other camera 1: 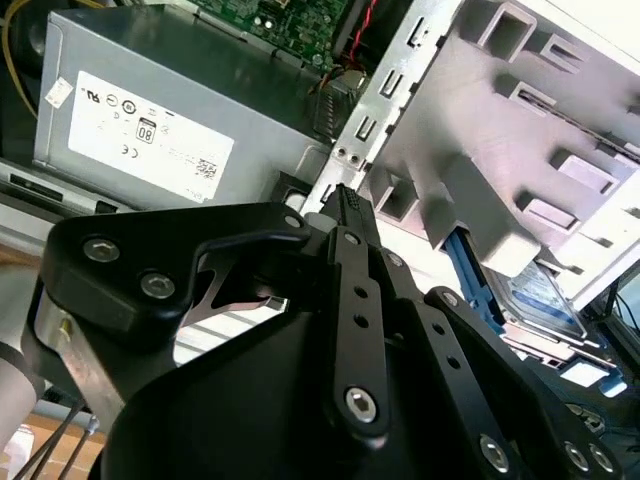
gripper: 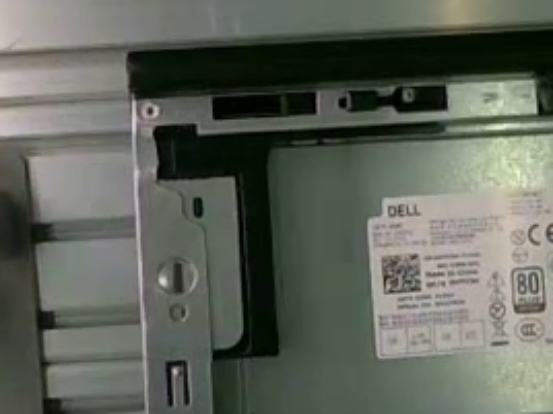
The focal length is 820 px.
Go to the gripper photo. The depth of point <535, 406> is 0.23 meters.
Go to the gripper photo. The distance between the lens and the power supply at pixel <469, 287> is 0.23 meters.
